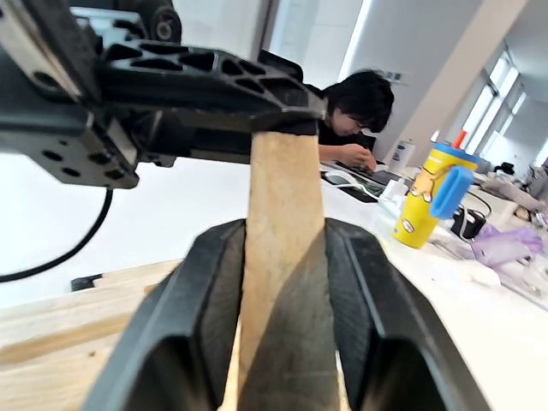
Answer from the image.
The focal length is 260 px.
pixel [81, 356] depth: 15.2 cm
estimated depth of pixel [21, 365]: 15.6 cm
pixel [471, 384] compared to pixel [493, 285], nearer: Pixel [471, 384]
pixel [437, 293] depth beyond pixel [202, 73]: 32.8 cm
